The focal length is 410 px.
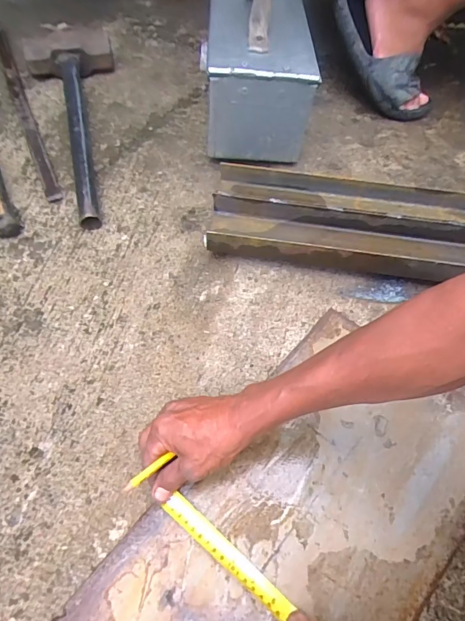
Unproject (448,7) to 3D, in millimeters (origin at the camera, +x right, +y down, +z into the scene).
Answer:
(339, -475, 680)

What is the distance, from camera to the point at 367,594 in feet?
1.285

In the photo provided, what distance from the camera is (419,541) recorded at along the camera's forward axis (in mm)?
417

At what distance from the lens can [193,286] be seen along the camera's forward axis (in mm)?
565

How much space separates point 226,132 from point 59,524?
551mm

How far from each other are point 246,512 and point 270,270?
12.47 inches

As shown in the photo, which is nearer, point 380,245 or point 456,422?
point 456,422

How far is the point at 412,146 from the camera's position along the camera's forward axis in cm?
73.4

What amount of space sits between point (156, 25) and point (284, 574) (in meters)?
0.913

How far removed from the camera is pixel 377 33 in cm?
71.9

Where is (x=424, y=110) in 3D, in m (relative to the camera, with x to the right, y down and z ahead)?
(0.356, -0.369, 0.790)

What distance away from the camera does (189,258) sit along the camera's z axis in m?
0.585

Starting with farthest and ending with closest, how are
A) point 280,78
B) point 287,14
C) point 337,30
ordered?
point 337,30 > point 287,14 > point 280,78

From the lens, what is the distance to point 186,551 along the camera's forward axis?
40.2cm

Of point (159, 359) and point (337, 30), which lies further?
point (337, 30)

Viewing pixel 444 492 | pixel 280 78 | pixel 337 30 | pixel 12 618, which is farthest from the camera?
pixel 337 30

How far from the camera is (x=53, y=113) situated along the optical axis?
67.5 cm

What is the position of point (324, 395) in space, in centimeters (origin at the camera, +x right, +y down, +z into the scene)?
(7.9, 7.3, 35.2)

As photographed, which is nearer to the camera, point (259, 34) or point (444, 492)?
point (444, 492)

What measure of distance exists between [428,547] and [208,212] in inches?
19.68

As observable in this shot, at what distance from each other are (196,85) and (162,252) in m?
0.335

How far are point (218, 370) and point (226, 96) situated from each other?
365 millimetres

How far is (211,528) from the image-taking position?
41.0cm
